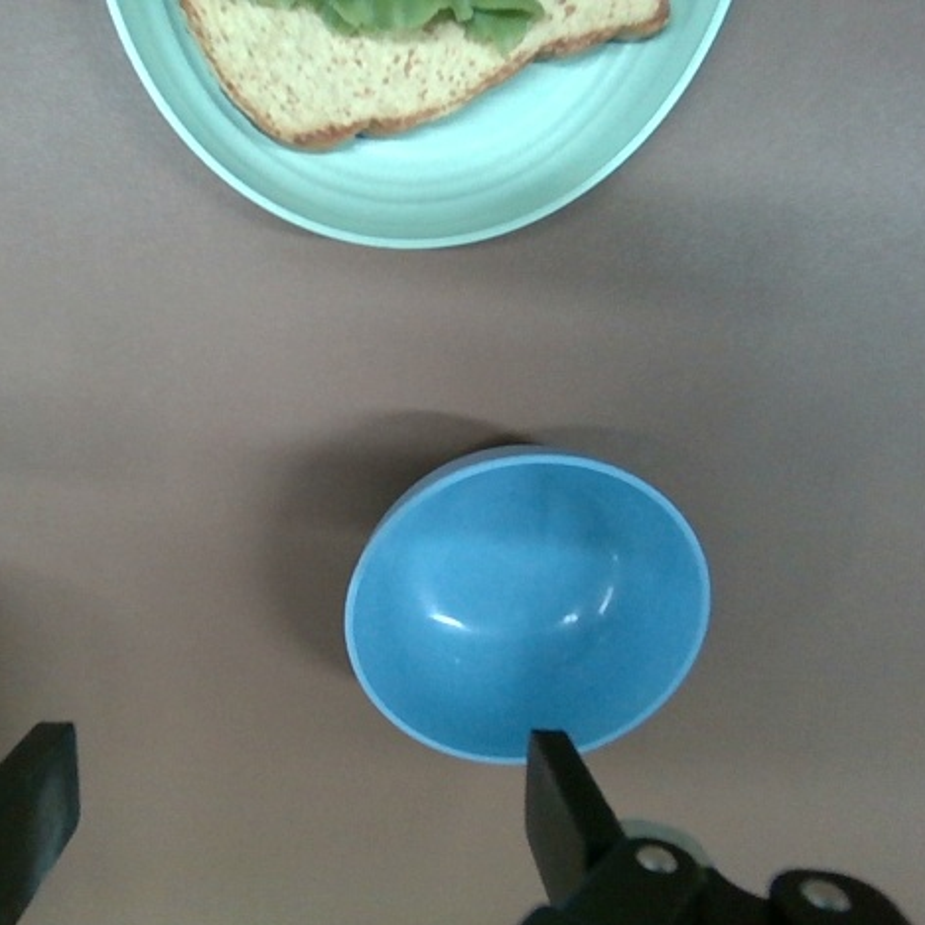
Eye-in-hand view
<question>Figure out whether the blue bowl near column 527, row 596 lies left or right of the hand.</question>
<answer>That's right.</answer>
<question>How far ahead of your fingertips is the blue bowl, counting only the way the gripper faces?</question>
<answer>Around 16.8 cm forward.</answer>
